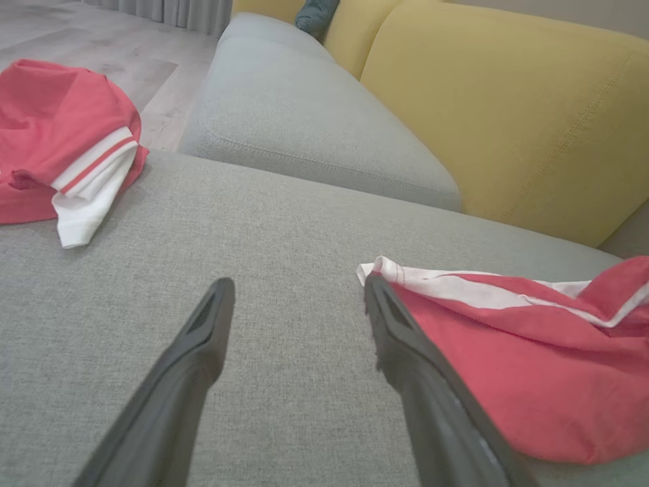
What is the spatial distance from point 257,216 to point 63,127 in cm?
16.1

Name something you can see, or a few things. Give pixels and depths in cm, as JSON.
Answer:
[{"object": "garment", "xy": [541, 352], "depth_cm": 23.8}]

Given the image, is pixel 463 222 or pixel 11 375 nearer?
pixel 11 375

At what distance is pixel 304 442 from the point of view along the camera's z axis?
0.160 metres

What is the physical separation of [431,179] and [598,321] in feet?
1.457

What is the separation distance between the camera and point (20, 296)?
0.540 feet

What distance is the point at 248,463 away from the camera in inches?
5.68

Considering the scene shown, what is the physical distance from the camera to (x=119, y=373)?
6.03 inches

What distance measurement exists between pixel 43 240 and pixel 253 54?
1007mm

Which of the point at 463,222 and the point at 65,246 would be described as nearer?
the point at 65,246

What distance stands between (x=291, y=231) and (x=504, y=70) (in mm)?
696

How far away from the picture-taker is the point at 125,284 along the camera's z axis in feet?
0.633

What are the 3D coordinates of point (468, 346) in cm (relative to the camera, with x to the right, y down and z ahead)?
(9.8, 7.0, 22.9)

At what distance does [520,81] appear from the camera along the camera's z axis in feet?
2.245

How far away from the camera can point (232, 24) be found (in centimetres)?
175.3

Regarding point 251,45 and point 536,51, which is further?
point 251,45

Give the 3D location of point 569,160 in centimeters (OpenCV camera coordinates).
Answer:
(42.9, -14.5, 60.7)

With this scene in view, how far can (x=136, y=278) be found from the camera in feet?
0.655
